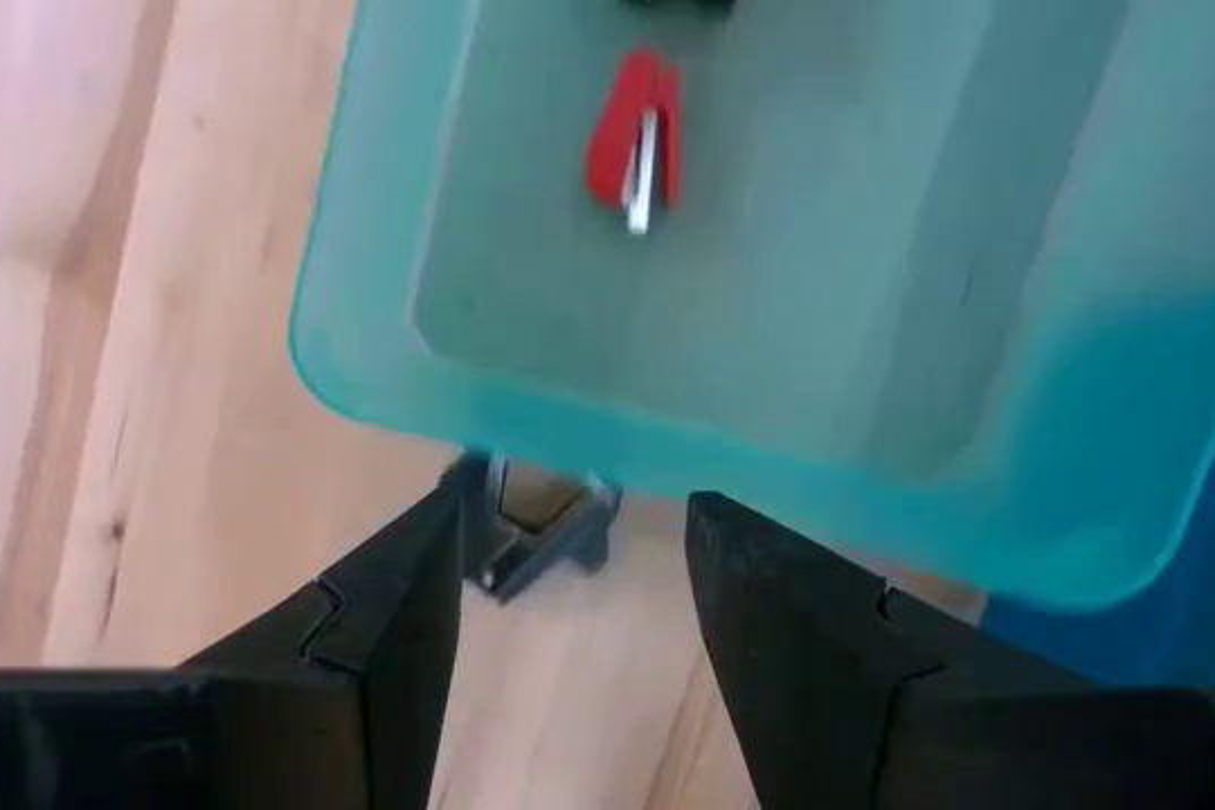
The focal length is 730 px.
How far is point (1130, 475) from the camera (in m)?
0.16
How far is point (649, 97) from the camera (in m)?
0.19
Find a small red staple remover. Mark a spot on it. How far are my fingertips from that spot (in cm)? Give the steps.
Where the fingertips would meet: at (579, 539), depth ≈ 11.0 cm
Small red staple remover: at (633, 149), depth ≈ 19.3 cm
Forward = object depth - fingertip depth = 19.3 - 11.0 = 8.3 cm
Right of the fingertips ≈ 2.2 cm
Down from the fingertips ≈ -8.9 cm
Total distance = sqrt(forward^2 + right^2 + down^2) = sqrt(8.3^2 + 2.2^2 + (-8.9)^2) = 12.4 cm
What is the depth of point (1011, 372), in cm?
20.4
